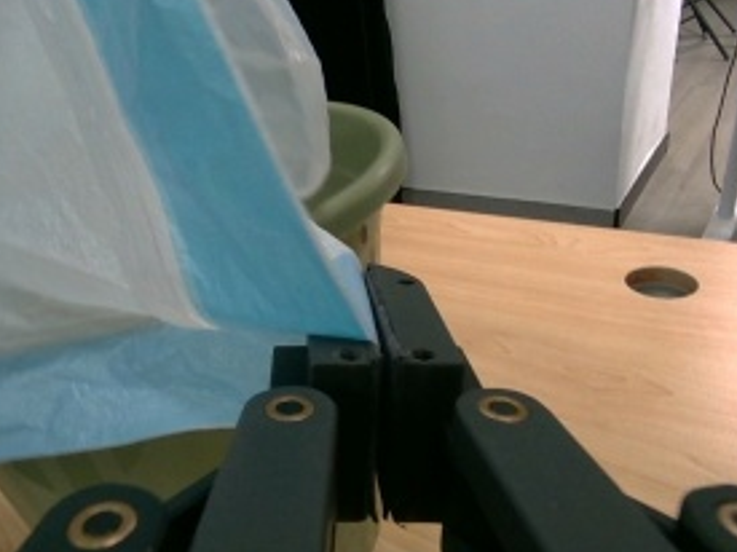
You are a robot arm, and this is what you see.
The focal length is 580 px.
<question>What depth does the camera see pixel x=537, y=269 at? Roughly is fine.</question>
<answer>51 cm</answer>
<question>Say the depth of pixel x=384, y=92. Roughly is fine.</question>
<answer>193 cm</answer>
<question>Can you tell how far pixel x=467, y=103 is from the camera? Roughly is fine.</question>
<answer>192 cm</answer>
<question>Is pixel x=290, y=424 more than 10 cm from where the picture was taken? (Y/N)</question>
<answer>N</answer>
